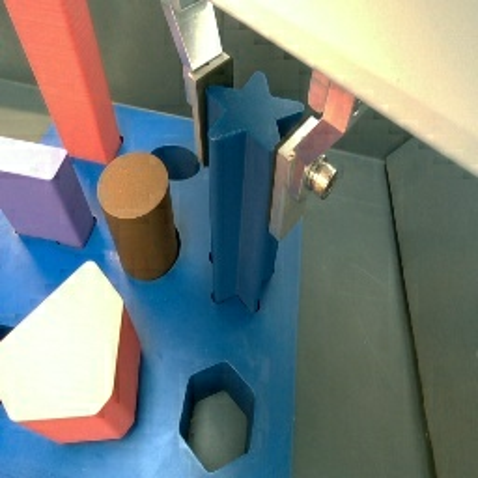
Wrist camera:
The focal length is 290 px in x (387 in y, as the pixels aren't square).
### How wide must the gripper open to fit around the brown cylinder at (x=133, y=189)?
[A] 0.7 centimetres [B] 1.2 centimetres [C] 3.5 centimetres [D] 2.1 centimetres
C

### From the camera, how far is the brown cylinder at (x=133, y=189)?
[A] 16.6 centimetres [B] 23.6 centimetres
A

